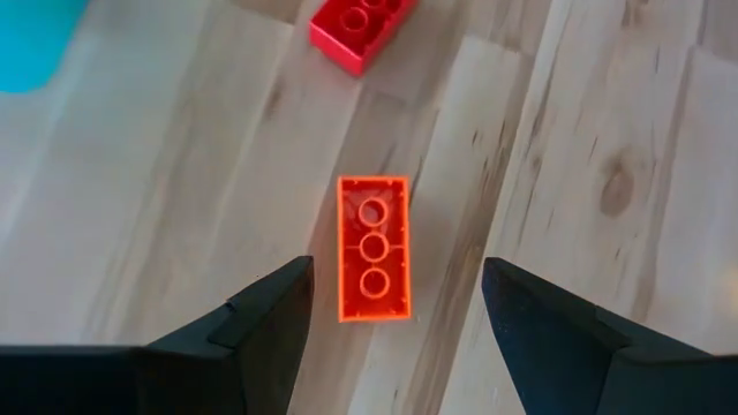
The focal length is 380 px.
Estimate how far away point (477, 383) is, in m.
0.190
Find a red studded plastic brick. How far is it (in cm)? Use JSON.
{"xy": [362, 27], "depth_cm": 18.0}
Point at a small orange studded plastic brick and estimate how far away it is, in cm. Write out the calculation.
Pixel: (374, 249)
Opposite edges: (373, 176), (374, 320)
Size in pixels = sqrt((374 - 373)^2 + (320 - 176)^2) = 144 px
Actual size: about 6.5 cm
Distance from the camera = focal length * actual size / size in pixels = 380 * 6.5 / 144 = 17.2 cm
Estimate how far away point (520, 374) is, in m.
0.087
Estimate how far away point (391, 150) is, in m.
0.198
